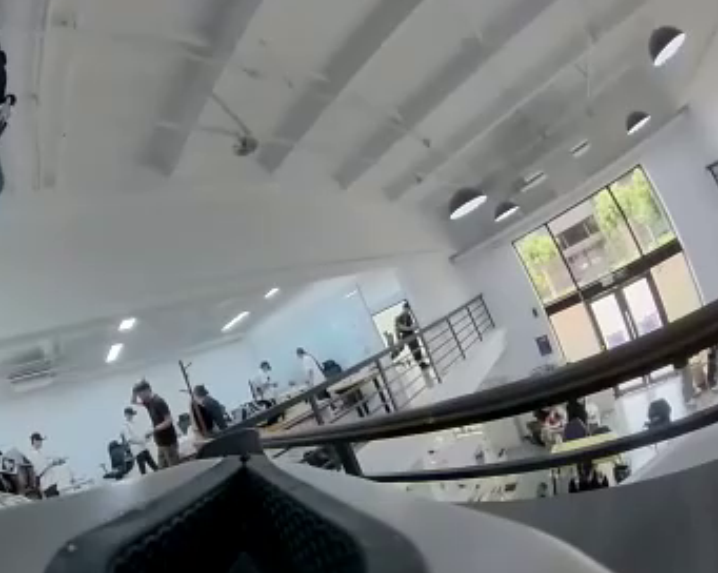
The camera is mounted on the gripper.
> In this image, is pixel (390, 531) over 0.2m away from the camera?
Nope.
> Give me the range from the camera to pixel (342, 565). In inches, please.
2.5in.
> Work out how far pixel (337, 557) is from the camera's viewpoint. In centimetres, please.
6.5cm.
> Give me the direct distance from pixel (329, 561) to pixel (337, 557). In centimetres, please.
0.5cm.
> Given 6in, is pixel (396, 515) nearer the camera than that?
Yep.
